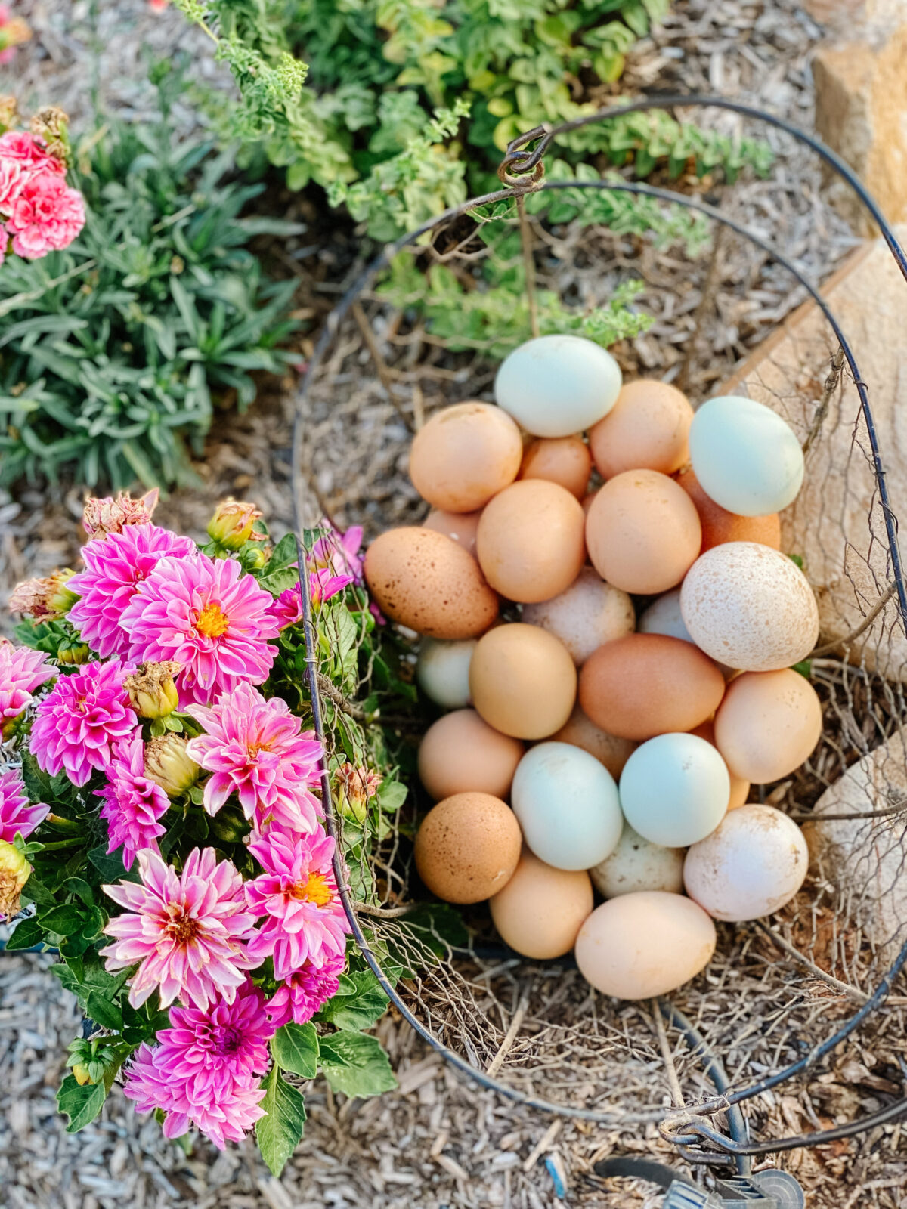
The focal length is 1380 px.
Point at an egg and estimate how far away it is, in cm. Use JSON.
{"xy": [645, 944], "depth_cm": 53.8}
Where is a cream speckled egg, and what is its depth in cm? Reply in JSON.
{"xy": [750, 607], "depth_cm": 53.1}
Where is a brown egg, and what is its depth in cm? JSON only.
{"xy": [650, 687], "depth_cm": 55.1}
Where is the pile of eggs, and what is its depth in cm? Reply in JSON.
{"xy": [608, 664], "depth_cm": 56.1}
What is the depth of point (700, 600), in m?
0.54
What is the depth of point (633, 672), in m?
0.55
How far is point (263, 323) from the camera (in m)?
0.70
